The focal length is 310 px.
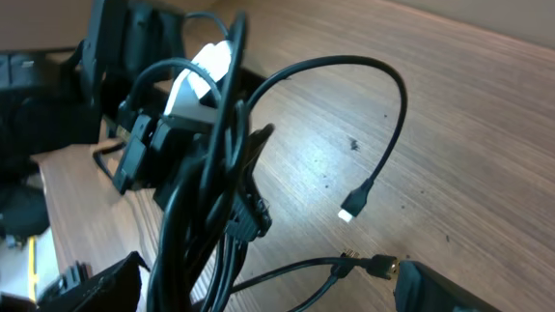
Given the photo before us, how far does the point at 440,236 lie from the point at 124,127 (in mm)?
346

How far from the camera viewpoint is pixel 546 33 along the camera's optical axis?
1.345 ft

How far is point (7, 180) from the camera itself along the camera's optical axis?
189.9 centimetres

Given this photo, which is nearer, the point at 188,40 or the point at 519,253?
the point at 519,253

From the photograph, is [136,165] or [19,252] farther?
[19,252]

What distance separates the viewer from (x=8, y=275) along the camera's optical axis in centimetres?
178.9

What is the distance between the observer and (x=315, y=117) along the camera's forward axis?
51.3 centimetres

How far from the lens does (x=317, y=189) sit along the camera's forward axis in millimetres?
446

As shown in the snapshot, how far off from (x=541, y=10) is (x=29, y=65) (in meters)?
0.551

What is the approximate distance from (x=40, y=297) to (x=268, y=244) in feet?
1.357

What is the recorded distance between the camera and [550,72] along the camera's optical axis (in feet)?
1.310

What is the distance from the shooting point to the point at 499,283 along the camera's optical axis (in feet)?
1.031

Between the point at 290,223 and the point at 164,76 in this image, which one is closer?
the point at 164,76

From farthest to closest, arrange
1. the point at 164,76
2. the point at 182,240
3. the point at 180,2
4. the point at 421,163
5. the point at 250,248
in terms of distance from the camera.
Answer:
the point at 180,2 → the point at 250,248 → the point at 421,163 → the point at 164,76 → the point at 182,240

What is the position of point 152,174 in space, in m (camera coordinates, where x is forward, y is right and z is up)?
(0.223, -0.089, -0.013)

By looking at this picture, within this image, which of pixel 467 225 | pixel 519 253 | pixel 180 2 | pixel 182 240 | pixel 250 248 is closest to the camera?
pixel 182 240

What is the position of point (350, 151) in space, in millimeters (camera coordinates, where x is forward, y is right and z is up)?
(456, 106, 7)

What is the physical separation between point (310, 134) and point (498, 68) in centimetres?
27.4

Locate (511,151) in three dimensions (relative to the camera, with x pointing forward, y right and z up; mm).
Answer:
(371, 277, 6)

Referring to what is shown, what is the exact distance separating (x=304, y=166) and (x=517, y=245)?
0.879 ft

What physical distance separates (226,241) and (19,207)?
2.195m

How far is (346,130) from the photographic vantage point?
18.71 inches

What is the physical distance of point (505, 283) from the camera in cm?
31.3
